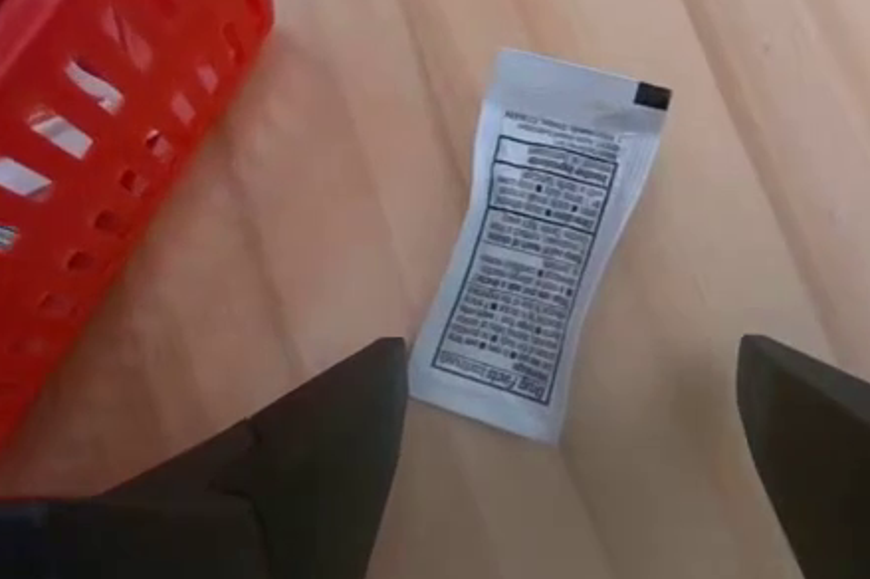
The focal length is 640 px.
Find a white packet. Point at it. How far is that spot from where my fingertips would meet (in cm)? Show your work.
Where the fingertips would meet: at (580, 363), depth ≈ 10.9 cm
White packet: at (538, 250), depth ≈ 11.5 cm
Ahead = object depth - fingertip depth = 11.5 - 10.9 = 0.6 cm
Right of the fingertips ≈ -0.7 cm
Down from the fingertips ≈ -1.9 cm
Straight-line distance = √(ahead² + right² + down²) = √(0.6² + (-0.7)² + (-1.9)²) = 2.1 cm
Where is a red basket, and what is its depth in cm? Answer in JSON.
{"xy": [48, 129], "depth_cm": 7.2}
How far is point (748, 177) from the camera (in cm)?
12.4
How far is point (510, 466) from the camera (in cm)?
10.9
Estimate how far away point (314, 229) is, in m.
0.116
